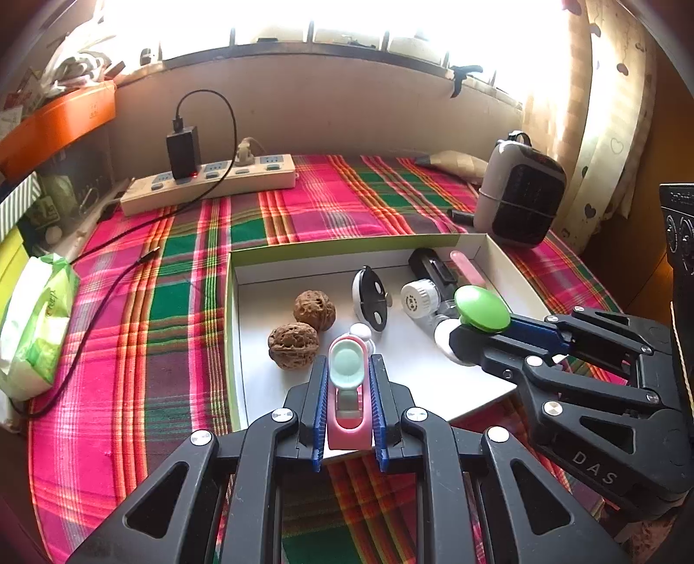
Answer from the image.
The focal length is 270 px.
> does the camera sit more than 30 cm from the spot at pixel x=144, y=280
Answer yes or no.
No
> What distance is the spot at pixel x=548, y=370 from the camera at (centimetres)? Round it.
Roughly 8 cm
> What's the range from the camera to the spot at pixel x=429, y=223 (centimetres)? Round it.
Roughly 30 cm
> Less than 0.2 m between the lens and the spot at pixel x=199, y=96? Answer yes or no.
No
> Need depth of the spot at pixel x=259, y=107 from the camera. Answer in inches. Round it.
Roughly 14 in
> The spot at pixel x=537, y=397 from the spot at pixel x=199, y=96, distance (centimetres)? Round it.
Roughly 55 cm
